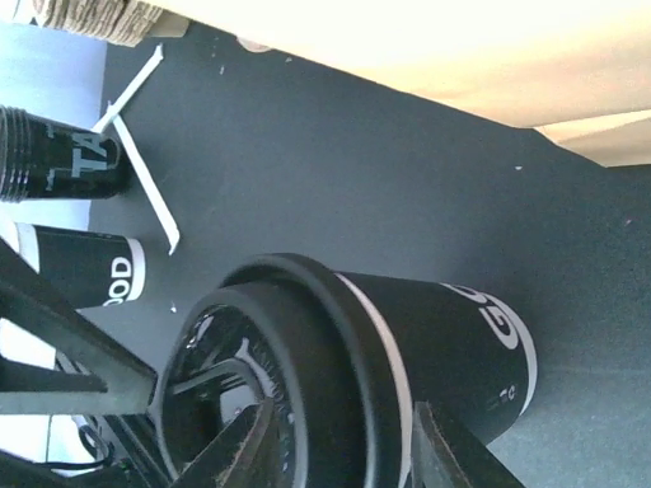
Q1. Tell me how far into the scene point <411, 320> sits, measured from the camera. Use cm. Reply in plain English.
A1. I'd estimate 14.0 cm.

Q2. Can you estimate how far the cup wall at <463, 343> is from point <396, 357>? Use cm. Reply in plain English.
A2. It's about 3.7 cm.

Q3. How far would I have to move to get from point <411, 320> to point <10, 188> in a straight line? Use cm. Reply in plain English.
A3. roughly 43.7 cm

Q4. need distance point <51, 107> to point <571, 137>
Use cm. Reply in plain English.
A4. roughly 64.8 cm

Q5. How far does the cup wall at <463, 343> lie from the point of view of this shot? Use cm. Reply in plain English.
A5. Roughly 15.1 cm.

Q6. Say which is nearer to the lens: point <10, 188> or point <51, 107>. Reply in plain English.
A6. Closer: point <10, 188>

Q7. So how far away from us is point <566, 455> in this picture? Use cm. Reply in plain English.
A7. Roughly 18.3 cm.

